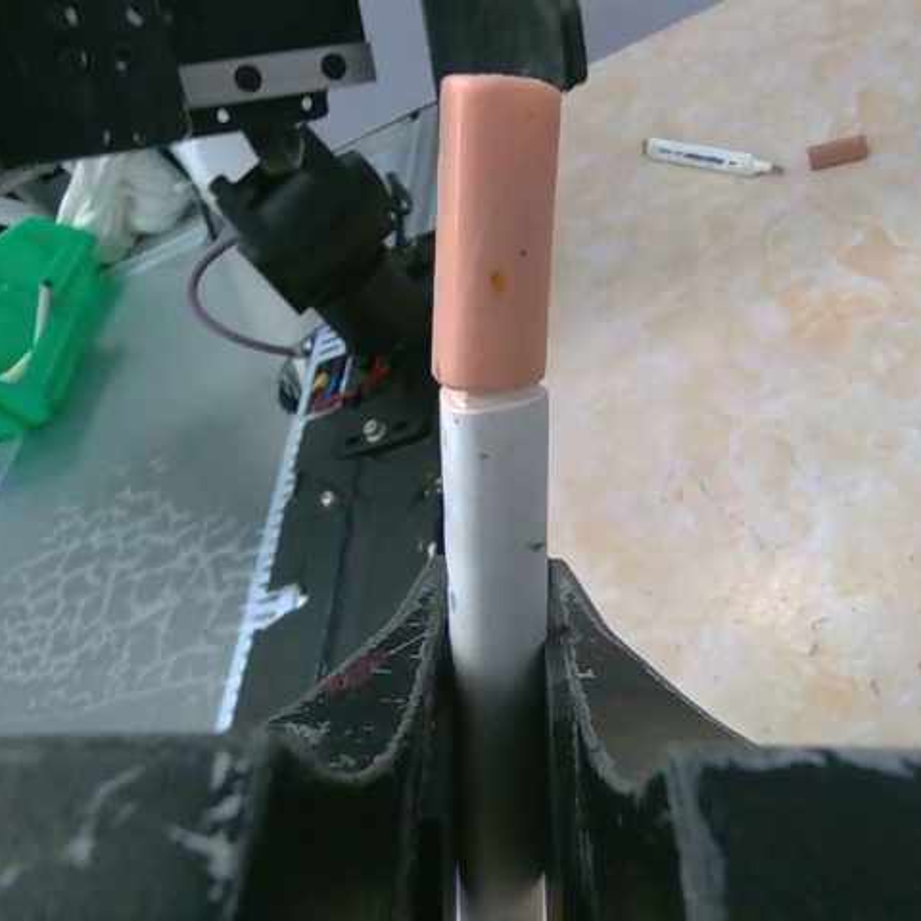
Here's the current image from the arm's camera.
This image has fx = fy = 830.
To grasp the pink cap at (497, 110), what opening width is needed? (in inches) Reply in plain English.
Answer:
A gripper closing on the pink cap at (497, 110) needs an opening of about 0.5 inches.
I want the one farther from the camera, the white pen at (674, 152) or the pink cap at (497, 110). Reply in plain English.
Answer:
Between the white pen at (674, 152) and the pink cap at (497, 110), the object deeper in the scene is the white pen.
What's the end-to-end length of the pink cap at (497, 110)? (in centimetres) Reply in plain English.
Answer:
The true length of the pink cap at (497, 110), not its pixel size, is 3.1 centimetres.
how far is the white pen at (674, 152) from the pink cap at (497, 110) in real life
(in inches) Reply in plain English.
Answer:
The estimated distance from the white pen at (674, 152) to the pink cap at (497, 110) is 19.8 inches.
